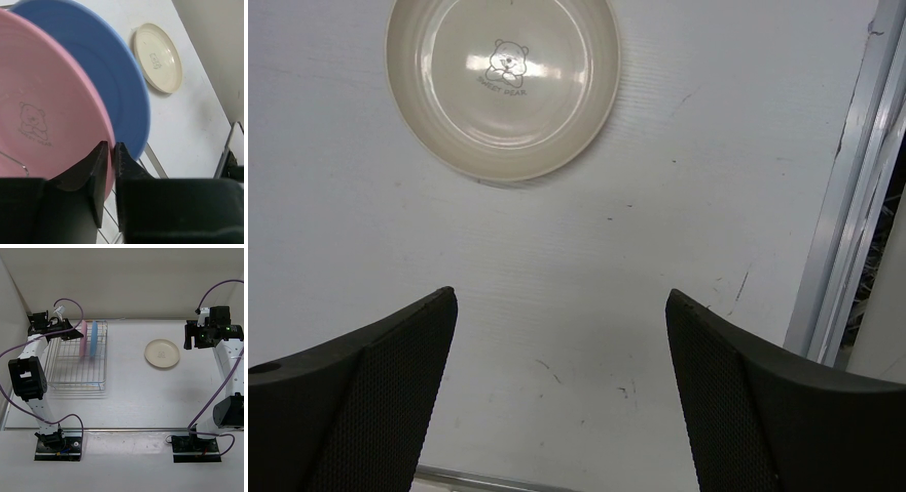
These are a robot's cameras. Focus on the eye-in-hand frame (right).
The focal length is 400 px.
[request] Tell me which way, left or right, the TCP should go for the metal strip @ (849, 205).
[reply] right
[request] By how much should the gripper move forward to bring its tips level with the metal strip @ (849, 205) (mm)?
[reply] 194
